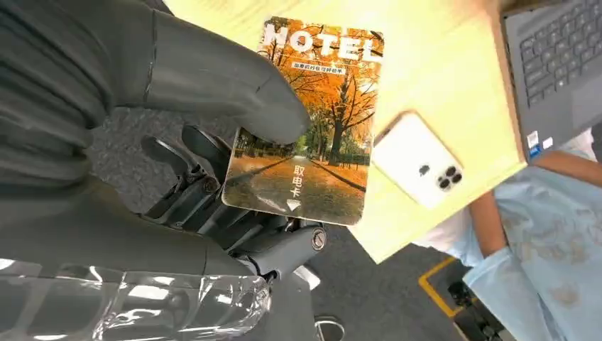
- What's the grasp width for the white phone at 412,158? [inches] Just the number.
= 3.2
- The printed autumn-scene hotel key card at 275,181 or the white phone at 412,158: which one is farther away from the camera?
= white phone
